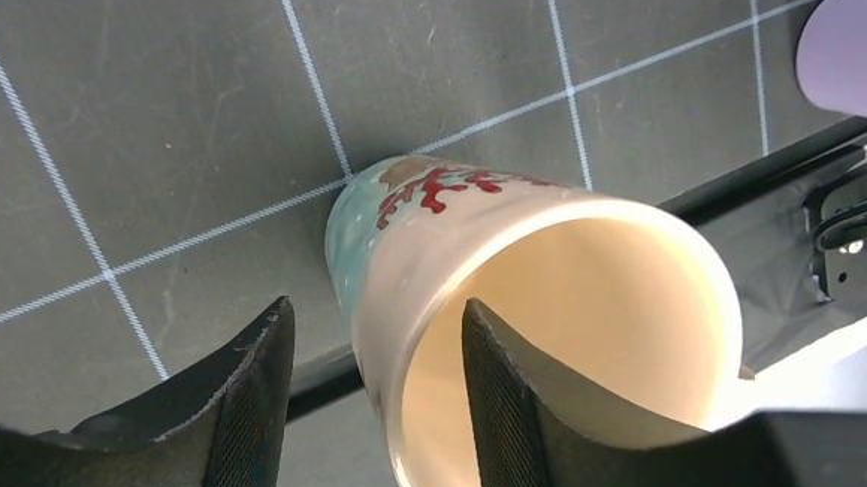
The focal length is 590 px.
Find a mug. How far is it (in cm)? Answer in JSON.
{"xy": [603, 280], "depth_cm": 17.1}
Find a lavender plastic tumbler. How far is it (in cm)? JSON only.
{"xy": [831, 50], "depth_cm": 27.5}
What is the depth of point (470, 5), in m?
0.241
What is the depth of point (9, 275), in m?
0.222
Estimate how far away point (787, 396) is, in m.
0.354
